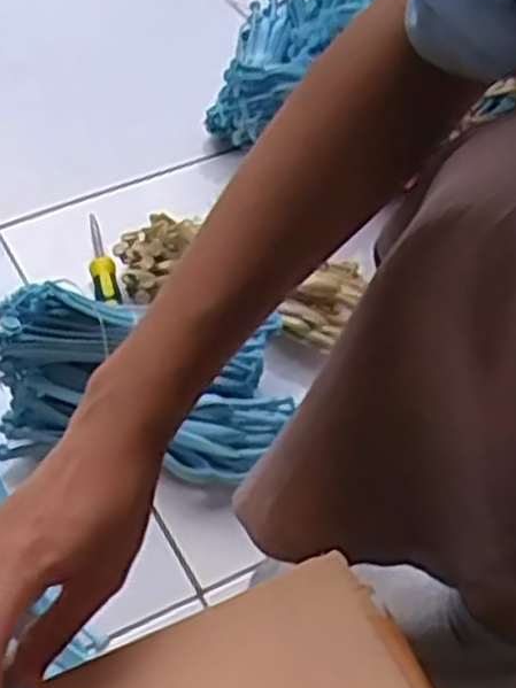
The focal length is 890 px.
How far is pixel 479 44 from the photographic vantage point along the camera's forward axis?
342 mm

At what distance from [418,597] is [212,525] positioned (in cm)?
15.1

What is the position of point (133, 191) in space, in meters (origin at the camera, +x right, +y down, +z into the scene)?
(-0.120, -0.146, 0.849)

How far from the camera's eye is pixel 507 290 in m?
0.32

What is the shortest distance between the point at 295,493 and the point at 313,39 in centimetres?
55.8

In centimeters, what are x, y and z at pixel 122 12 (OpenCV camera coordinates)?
(-17.9, -43.6, 116.2)

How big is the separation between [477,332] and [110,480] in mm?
146

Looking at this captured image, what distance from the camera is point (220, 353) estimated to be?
36.8 centimetres

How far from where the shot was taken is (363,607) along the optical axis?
367 mm

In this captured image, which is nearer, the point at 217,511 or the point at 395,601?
the point at 395,601

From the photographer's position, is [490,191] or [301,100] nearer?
[490,191]

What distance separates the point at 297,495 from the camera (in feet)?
1.44

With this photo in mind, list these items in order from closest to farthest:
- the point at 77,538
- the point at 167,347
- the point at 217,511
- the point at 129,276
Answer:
the point at 77,538, the point at 167,347, the point at 217,511, the point at 129,276

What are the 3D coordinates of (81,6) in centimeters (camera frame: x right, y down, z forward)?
(-22.3, -42.6, 110.9)

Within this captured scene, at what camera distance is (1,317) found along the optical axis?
23.91 inches

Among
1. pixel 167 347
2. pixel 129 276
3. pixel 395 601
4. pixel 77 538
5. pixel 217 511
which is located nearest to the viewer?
pixel 77 538

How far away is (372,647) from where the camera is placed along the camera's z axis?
361mm

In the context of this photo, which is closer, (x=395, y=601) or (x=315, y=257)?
(x=315, y=257)

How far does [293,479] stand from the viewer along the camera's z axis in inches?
17.02

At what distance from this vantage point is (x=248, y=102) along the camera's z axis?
801 millimetres

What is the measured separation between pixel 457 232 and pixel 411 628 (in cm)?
33.8

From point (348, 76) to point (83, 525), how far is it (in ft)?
0.69

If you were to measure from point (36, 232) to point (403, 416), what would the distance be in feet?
1.68
